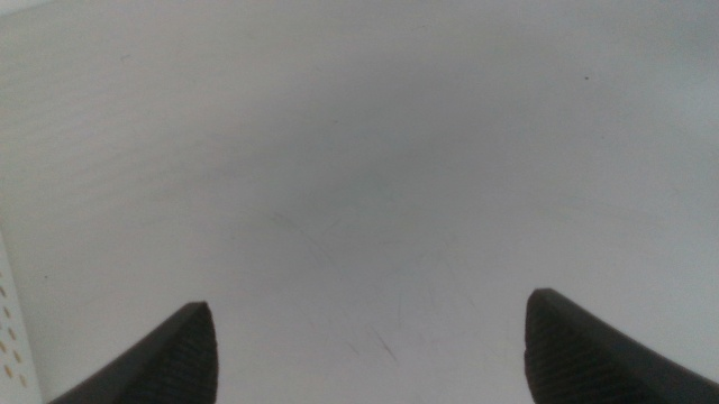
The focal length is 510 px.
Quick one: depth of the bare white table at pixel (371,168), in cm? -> 39.6 centimetres, roughly.
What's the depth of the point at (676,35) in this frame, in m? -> Maybe 0.489 metres.
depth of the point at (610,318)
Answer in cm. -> Roughly 31.5 centimetres from the viewpoint.
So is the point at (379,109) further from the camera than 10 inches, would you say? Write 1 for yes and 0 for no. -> 1
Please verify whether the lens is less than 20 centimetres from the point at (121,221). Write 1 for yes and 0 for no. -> 0
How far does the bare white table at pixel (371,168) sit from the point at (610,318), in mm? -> Around 193 millimetres, point to point.
